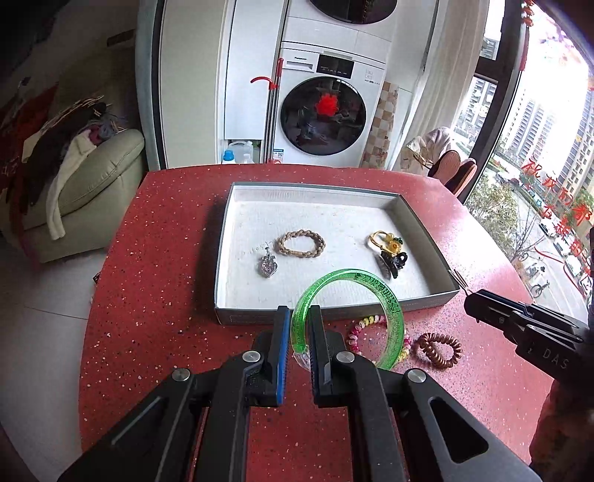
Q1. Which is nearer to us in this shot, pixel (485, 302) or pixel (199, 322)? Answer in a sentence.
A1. Weighing pixel (485, 302) against pixel (199, 322) for camera distance, the nearer is pixel (485, 302).

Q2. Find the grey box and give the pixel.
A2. (330, 315)

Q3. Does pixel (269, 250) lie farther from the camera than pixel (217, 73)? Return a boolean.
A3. False

